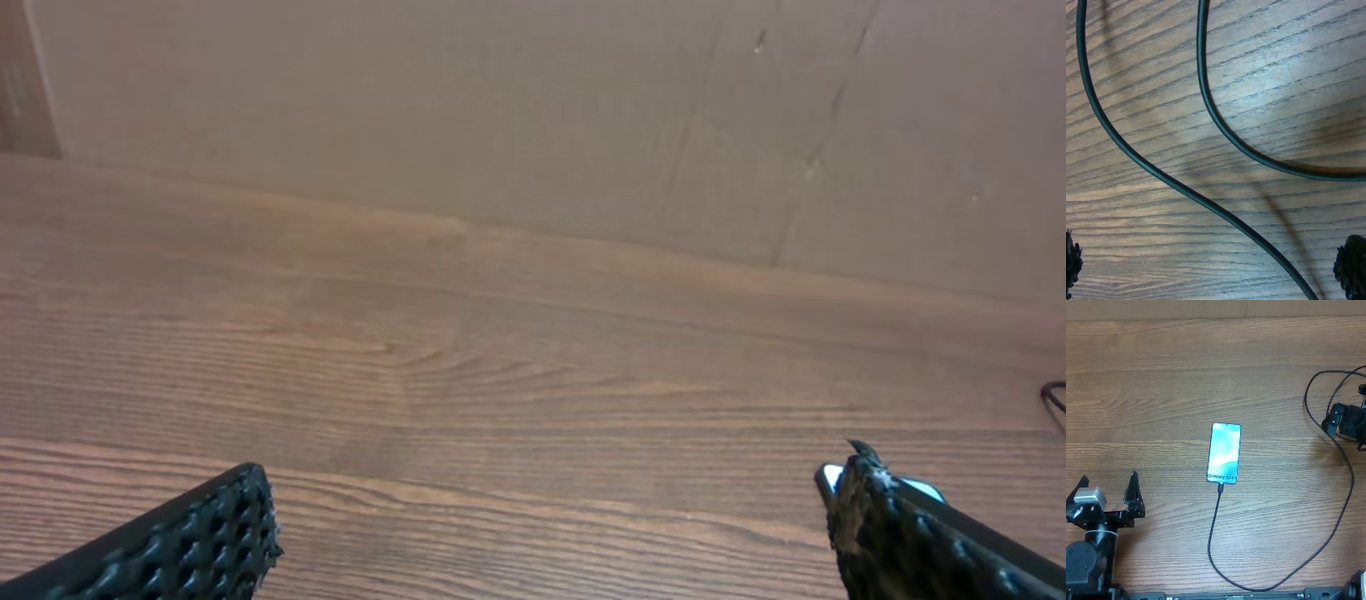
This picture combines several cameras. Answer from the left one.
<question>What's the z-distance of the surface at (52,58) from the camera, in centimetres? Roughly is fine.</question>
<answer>53 cm</answer>
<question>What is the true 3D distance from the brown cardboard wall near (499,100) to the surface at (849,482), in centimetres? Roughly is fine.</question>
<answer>53 cm</answer>
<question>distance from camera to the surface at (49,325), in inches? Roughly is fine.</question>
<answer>14 in</answer>
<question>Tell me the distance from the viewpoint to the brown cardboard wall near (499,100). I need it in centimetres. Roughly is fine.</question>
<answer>55 cm</answer>
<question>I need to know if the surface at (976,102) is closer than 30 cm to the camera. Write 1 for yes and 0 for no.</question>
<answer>0</answer>
